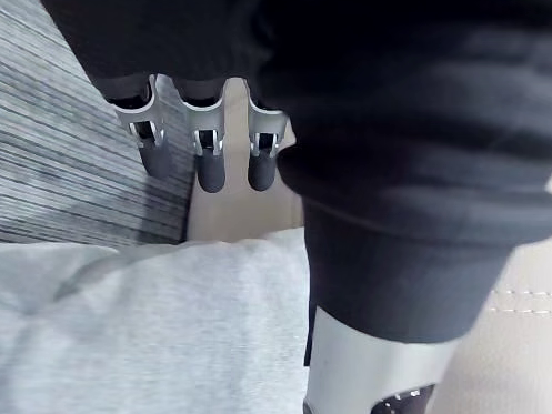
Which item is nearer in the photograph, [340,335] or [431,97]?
[431,97]

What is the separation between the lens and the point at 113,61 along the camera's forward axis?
3.29 inches

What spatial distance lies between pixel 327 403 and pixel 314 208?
45 mm

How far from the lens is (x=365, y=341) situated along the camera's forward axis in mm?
62

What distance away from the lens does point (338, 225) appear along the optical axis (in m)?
0.060

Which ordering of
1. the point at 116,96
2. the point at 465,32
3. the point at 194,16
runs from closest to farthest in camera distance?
the point at 465,32, the point at 194,16, the point at 116,96

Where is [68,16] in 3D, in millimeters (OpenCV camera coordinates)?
(-41, -38, 70)

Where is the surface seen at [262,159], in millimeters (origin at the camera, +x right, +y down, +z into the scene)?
(-7, -23, 165)

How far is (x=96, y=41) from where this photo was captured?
7.6 centimetres

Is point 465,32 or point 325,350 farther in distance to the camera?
point 325,350

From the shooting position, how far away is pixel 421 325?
5.8 centimetres

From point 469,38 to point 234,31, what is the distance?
0.128ft

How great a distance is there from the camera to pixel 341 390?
69 millimetres

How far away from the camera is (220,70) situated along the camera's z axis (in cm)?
7.9

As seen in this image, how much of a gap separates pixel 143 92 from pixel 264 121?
0.047m

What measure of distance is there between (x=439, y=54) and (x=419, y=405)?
63 mm

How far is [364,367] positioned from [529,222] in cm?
3.9

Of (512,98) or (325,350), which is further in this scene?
(325,350)

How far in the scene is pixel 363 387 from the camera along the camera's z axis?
0.066 meters

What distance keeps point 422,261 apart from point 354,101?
0.027 metres

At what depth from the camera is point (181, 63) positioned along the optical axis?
79 mm

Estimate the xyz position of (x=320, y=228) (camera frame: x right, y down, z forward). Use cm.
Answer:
(0.9, 0.4, 6.6)

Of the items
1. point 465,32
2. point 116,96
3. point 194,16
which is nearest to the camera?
point 465,32
